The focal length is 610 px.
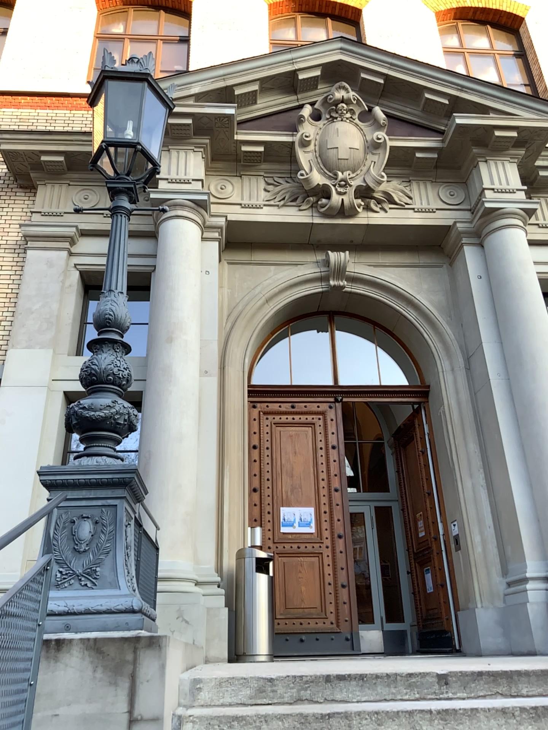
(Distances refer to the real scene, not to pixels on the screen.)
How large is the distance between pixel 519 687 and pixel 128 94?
428cm

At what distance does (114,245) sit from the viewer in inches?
147

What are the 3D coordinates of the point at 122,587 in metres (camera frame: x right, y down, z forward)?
(-0.68, 1.05, 2.76)

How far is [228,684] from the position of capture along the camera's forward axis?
9.64 feet

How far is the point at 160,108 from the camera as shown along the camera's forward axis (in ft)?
15.0

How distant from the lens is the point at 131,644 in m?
2.46

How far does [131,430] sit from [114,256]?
1126 millimetres

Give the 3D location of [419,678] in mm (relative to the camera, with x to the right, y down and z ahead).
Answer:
(730, 1600, 3016)

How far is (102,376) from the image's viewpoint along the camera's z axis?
3324mm

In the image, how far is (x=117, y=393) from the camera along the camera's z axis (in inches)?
130

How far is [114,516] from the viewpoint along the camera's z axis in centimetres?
293

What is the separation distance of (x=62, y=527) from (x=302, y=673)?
4.49ft

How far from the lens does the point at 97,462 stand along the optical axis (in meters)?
3.00

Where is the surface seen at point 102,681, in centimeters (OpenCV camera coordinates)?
(-67, 128, 238)

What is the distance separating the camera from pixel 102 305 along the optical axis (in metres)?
3.50
